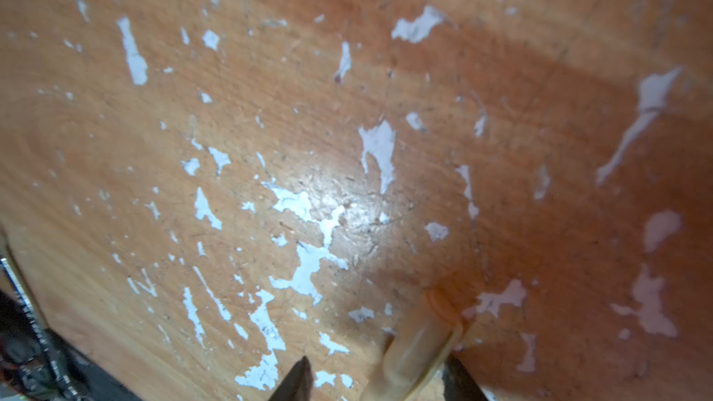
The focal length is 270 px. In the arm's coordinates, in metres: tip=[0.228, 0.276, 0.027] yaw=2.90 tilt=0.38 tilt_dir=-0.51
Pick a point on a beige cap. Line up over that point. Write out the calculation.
Beige cap: at (411, 358)
Spot straight below the gripper: (380, 360)
Offset right in the picture ≈ 0.012 m
Offset up in the picture ≈ 0.008 m
Picture right, in the arm's axes = (cos(yaw), sin(yaw)) = (cos(2.90), sin(2.90)) = (-0.971, 0.239)
Picture up, in the arm's axes = (-sin(yaw), cos(yaw)) = (-0.239, -0.971)
Move = offset right · picture right + offset up · picture up = 0.012 · (-0.971, 0.239) + 0.008 · (-0.239, -0.971) = (-0.014, -0.005) m
New position = tip + move = (0.228, 0.276) + (-0.014, -0.005) = (0.214, 0.271) m
Distance to move = √((-0.014)² + (-0.005)²) = 0.015 m
Already lined up (within 0.02 m)? 0.015 < 0.02, so yes
